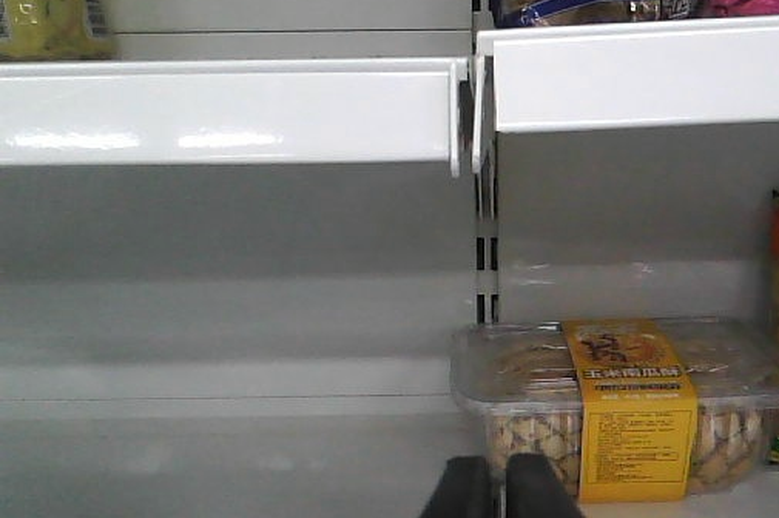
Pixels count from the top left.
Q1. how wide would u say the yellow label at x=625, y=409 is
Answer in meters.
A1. 0.072

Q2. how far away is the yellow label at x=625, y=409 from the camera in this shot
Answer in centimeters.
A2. 48.7

